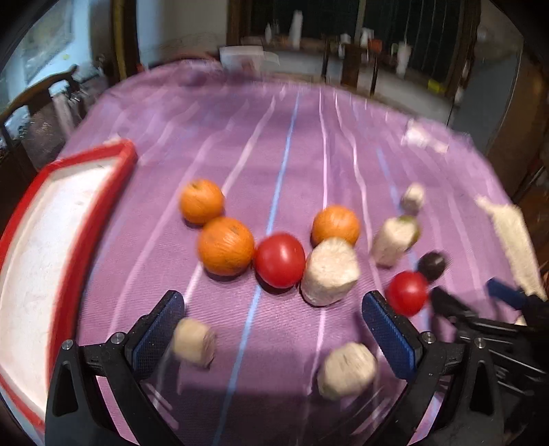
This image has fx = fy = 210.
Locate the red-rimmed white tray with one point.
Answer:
[100, 205]
